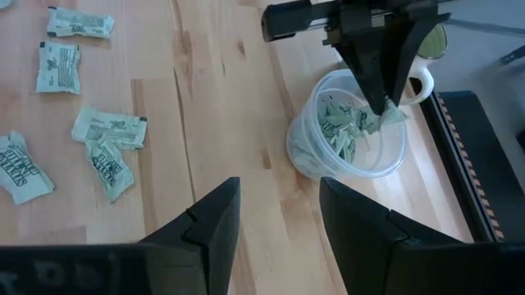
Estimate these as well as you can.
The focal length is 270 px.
Distance from the end of the fingers to the cup at x=435, y=45, please. (in mm) Leave out the unit. 312
sideways and vertical correction to aim the gripper at the small pale green paper sachet at x=57, y=80, in mm? Leave out the unit. Use signs: + is right and up. (-196, 27)
Estimate how far from the lens the small pale green paper sachet at x=57, y=80 is. (in mm) Leave out the unit. 240
